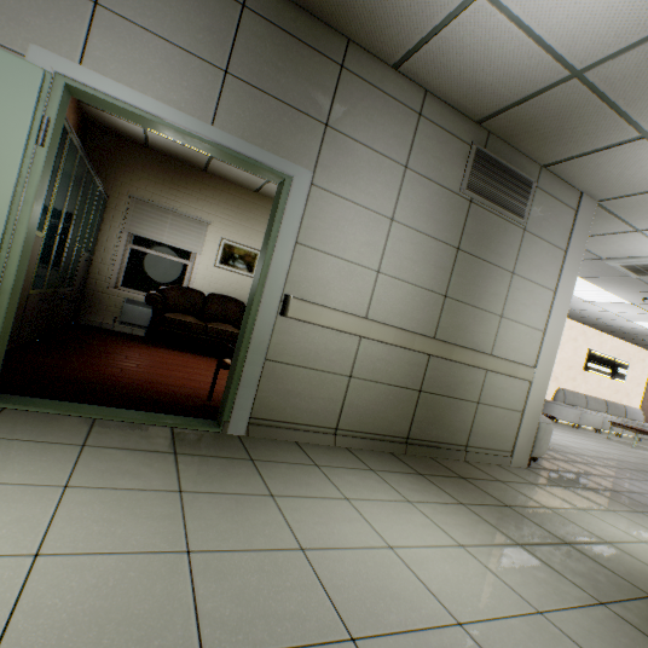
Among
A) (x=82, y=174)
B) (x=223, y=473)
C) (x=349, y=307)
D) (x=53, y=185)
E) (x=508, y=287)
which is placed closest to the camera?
(x=223, y=473)

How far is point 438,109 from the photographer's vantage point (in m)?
3.58

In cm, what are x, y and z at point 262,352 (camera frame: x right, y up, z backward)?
(-48, -23, -312)

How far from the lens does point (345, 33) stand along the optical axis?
3.11 metres

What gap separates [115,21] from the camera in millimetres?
2568

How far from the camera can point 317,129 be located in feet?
10.3

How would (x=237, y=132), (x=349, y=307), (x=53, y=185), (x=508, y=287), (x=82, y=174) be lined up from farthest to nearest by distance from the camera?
(x=82, y=174) > (x=508, y=287) > (x=53, y=185) > (x=349, y=307) > (x=237, y=132)

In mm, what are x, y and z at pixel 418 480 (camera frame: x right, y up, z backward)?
(778, -1279, -3090)

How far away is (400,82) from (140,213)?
5.44 meters

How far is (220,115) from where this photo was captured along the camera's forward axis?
9.38ft

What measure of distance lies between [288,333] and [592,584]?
2.54 metres

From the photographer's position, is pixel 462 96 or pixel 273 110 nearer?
pixel 273 110

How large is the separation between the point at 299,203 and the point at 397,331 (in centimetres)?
143

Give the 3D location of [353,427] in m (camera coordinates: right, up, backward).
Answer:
(0.28, -0.96, -3.54)

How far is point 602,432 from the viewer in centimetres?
1273

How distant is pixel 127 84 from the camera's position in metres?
2.62

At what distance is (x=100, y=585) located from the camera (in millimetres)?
1270

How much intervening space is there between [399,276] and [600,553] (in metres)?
2.55

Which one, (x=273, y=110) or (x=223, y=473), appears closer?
(x=223, y=473)

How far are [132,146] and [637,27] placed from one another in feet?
23.5

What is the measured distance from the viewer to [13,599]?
3.77ft

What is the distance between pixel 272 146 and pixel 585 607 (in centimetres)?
344
